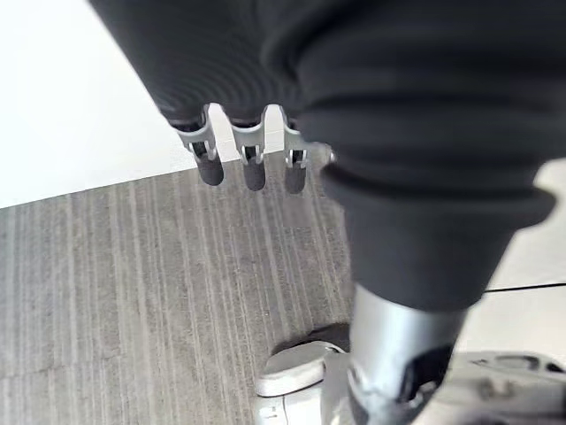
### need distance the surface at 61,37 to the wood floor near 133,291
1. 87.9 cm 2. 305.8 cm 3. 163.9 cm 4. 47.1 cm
4. 47.1 cm

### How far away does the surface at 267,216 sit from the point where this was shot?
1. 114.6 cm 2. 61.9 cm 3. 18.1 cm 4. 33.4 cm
2. 61.9 cm

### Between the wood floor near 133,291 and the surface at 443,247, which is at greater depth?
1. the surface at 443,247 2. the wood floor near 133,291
2. the wood floor near 133,291

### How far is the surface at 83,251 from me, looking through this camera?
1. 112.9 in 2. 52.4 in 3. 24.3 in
3. 24.3 in

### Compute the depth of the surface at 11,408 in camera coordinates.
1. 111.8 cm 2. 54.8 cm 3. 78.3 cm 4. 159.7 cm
2. 54.8 cm

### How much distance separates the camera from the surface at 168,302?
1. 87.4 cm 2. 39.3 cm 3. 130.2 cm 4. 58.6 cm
4. 58.6 cm

